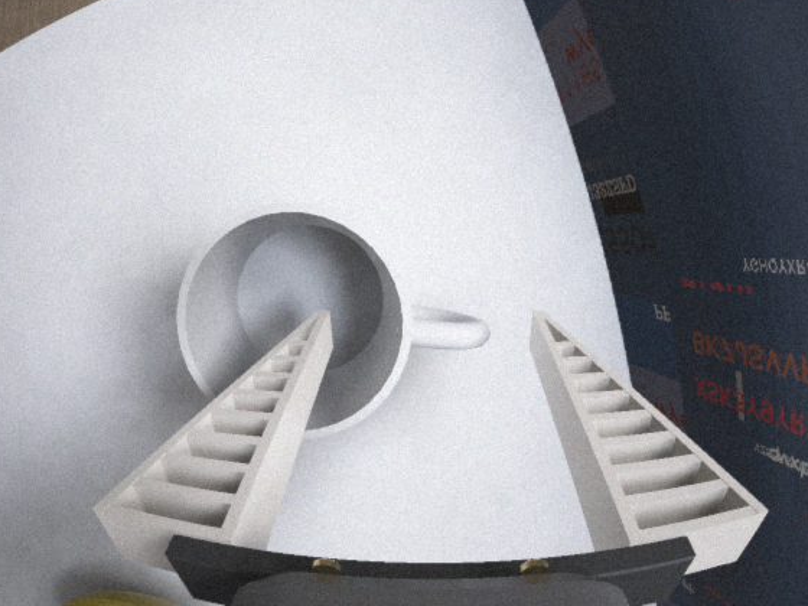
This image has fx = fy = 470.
The mug lies roughly 80 mm from the fingertips.
Measured left/right from the fingertips, pixel (334,169) sits 47 mm to the left.
To face pixel (602,163) head-on, the hand should translate 148 mm to the right and 29 mm up.
Judging by eye, pixel (334,169) is 223 mm from the camera.
The end-effector-frame vertical offset from the gripper line to pixel (334,169) comes out to 47 mm up.
The remaining forward travel before the fingers are even with pixel (602,163) is 237 mm.
